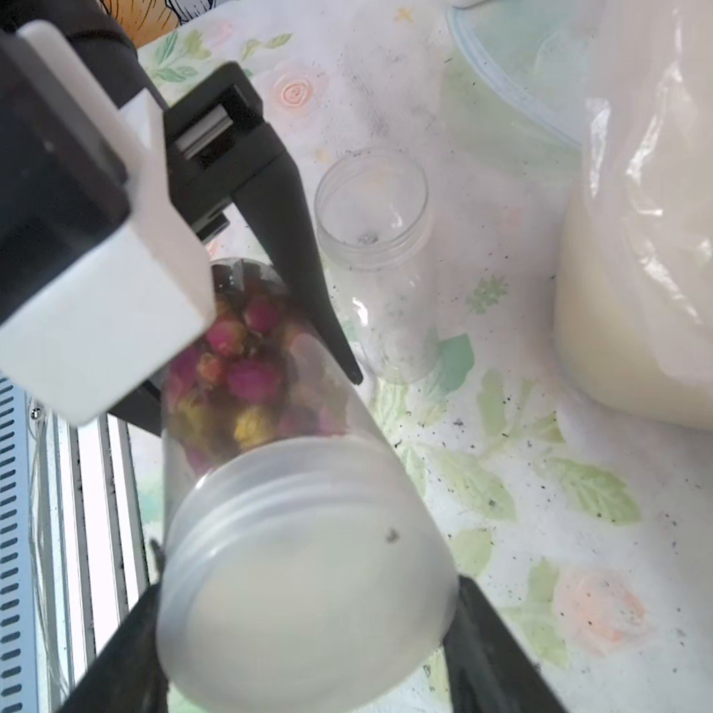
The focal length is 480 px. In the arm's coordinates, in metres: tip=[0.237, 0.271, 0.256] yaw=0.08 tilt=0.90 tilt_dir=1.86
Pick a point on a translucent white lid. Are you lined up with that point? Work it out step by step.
Translucent white lid: at (298, 587)
Going straight down, the gripper lands at: (307, 603)
Gap right in the image ≈ 0.004 m
Gap up in the image ≈ 0.004 m
Image right, in the arm's axes = (cos(yaw), sin(yaw)) = (cos(0.08), sin(0.08)) = (0.997, 0.080)
Image up, in the arm's axes = (-sin(yaw), cos(yaw)) = (-0.080, 0.997)
Move = gap right · image right + gap up · image up = 0.004 · (0.997, 0.080) + 0.004 · (-0.080, 0.997) = (0.004, 0.004) m
Goal = tip + move = (0.237, 0.271) + (0.004, 0.004) = (0.241, 0.275) m
Distance to move = √(0.004² + 0.004²) = 0.006 m
Lined up (within 0.02 m)? 0.006 < 0.02, so yes
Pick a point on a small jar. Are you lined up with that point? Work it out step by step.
Small jar: at (373, 207)
Going straight down, the gripper lands at: (307, 603)
Gap right in the image ≈ 0.011 m
Gap up in the image ≈ 0.138 m
Image right, in the arm's axes = (cos(yaw), sin(yaw)) = (cos(0.08), sin(0.08)) = (0.997, 0.080)
Image up, in the arm's axes = (-sin(yaw), cos(yaw)) = (-0.080, 0.997)
Move = gap right · image right + gap up · image up = 0.011 · (0.997, 0.080) + 0.138 · (-0.080, 0.997) = (0.000, 0.138) m
Goal = tip + move = (0.237, 0.271) + (0.000, 0.138) = (0.237, 0.409) m
Distance to move = √(0.000² + 0.138²) = 0.138 m
Lined up (within 0.02 m)? 0.138 ≥ 0.02, so no
